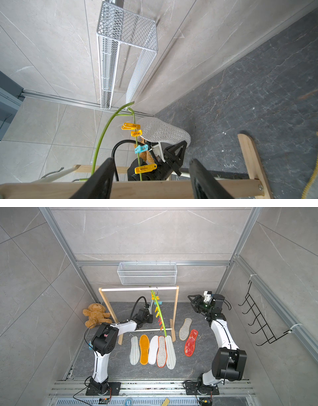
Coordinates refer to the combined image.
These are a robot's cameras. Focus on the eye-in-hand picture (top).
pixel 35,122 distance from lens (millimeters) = 730
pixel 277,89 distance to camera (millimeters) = 266
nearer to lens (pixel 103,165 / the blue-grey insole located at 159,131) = pixel 103,165
